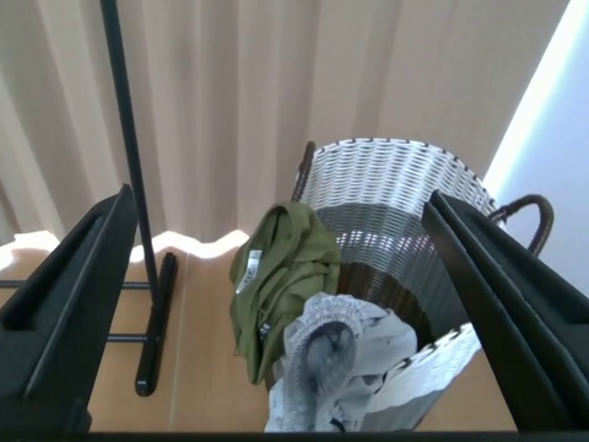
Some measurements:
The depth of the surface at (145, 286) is 0.965 m.
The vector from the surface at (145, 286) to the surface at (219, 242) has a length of 0.243 m.
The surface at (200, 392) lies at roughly 0.800 m from the camera.
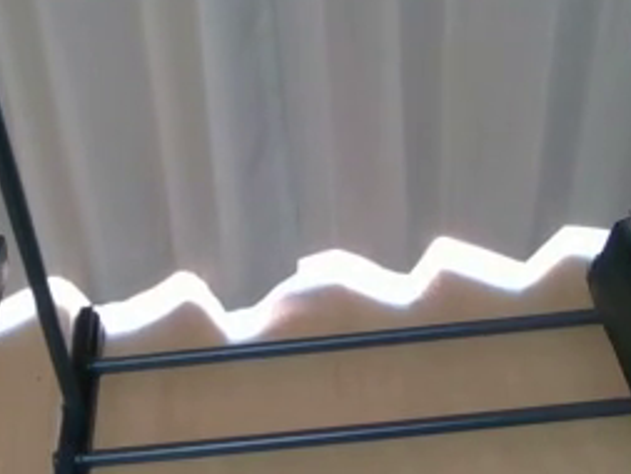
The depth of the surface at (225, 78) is 0.982 m.
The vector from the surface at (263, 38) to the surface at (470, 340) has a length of 0.491 m.
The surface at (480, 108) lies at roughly 1.123 m from the camera.
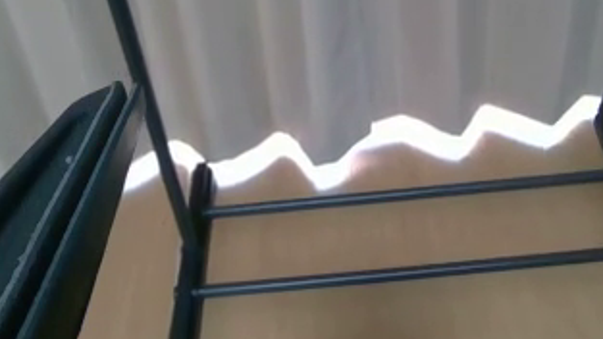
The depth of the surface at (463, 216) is 1.041 m.
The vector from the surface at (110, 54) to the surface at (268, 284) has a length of 0.446 m.
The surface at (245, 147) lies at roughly 1.172 m from the camera.
